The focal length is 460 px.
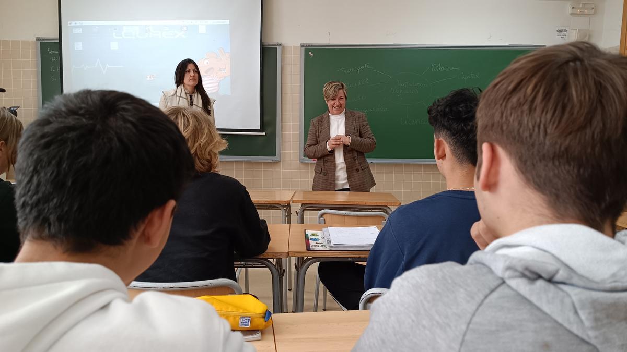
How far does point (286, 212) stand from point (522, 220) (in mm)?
3163

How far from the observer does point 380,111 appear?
533 centimetres

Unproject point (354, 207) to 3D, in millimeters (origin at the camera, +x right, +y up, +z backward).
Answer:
(323, -247, -3633)

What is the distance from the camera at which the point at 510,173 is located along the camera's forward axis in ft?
2.32

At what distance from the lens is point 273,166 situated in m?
5.41

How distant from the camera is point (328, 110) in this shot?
4645 mm

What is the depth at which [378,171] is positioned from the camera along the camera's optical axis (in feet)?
17.8

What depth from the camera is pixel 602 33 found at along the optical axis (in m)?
5.30

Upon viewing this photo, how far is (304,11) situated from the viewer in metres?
5.17

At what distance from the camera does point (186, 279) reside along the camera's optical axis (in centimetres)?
186

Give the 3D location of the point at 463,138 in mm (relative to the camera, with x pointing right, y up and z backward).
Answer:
(538, 135, -1659)

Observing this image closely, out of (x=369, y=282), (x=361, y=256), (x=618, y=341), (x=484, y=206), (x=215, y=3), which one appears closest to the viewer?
(x=618, y=341)

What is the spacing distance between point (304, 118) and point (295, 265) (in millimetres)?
2921

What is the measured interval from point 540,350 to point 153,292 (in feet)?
1.69

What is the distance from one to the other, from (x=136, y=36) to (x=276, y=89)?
1.67 m

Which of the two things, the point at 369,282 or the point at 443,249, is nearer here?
the point at 443,249

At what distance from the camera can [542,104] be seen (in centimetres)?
66

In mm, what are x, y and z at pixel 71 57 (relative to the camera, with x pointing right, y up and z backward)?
(-2704, 1325, -5156)

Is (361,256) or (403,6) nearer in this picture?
(361,256)

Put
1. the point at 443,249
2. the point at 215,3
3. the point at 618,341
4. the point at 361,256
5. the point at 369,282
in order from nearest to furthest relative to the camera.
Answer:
1. the point at 618,341
2. the point at 443,249
3. the point at 369,282
4. the point at 361,256
5. the point at 215,3

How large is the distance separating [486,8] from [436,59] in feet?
2.67

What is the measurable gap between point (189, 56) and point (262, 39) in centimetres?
85

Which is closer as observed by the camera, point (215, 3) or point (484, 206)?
point (484, 206)
